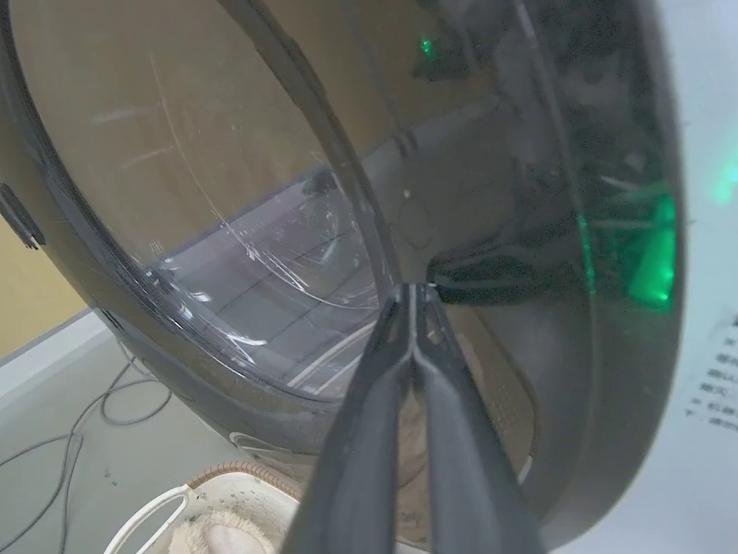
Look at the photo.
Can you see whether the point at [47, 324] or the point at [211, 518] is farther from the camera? The point at [47, 324].
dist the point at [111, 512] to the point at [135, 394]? 25.5 cm.
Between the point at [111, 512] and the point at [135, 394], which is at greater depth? The point at [135, 394].
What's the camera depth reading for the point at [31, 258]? 88.4 cm.
